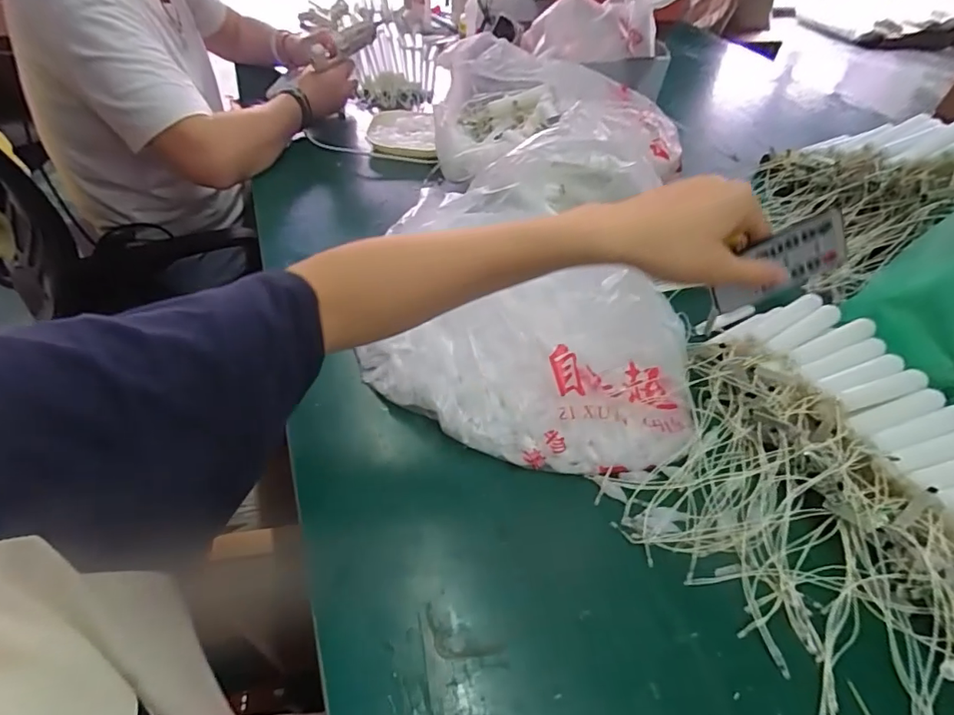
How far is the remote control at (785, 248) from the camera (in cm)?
33.2
